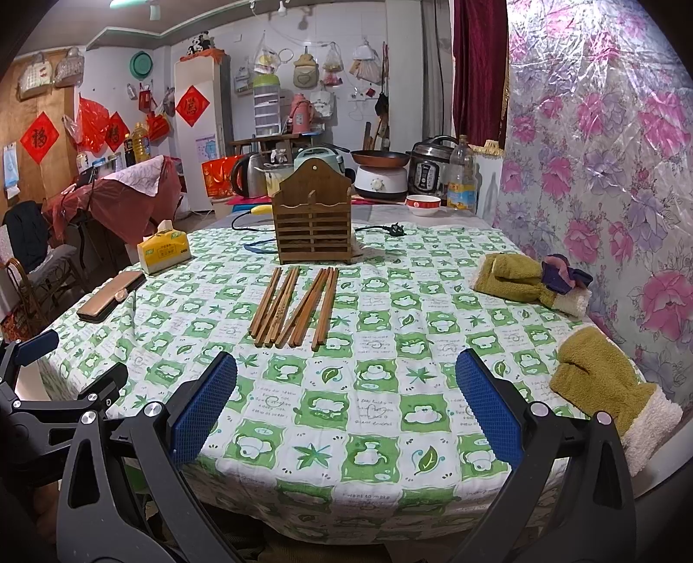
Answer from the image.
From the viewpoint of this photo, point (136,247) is one hundred forty-eight centimetres away.
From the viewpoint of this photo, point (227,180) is one hundred ninety-seven centimetres away.
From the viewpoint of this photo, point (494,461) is fifteen centimetres away.
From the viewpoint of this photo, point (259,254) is fifty-six centimetres away.
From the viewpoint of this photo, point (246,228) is seventy-five centimetres away.
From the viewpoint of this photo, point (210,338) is thirty-one centimetres away.
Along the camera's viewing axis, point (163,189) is one hundred sixty-three centimetres out.
